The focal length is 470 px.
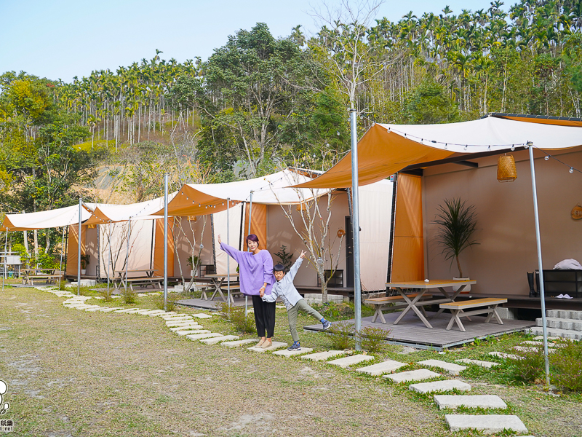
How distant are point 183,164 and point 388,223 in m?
20.3

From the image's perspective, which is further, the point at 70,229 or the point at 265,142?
the point at 265,142

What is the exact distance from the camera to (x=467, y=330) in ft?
18.0

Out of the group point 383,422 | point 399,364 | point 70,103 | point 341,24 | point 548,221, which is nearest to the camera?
point 383,422

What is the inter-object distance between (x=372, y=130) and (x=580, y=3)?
24.3 m

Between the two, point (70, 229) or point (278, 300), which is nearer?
point (278, 300)

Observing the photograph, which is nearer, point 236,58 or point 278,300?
point 278,300

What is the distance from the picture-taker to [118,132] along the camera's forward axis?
151 ft

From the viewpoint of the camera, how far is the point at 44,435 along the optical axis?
98.3 inches

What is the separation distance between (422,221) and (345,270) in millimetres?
2175

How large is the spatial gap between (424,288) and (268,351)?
210cm

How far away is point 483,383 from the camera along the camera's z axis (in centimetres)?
348

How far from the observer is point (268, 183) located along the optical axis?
27.9 feet

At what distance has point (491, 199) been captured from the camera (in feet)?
24.5

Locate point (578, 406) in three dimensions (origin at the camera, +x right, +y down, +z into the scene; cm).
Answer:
(179, 117, 296)

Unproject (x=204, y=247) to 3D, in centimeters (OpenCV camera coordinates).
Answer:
(-230, 76, 1249)

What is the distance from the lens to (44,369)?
4.03 meters

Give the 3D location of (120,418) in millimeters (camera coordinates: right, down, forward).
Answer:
(-1021, 1195, 2799)

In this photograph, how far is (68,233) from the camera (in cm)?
1609

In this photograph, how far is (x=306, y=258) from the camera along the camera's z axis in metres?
10.5

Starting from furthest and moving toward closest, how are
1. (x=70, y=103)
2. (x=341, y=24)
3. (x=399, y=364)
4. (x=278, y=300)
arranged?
(x=70, y=103)
(x=341, y=24)
(x=278, y=300)
(x=399, y=364)

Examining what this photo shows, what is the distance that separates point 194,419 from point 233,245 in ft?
26.7

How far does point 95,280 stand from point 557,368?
1344cm
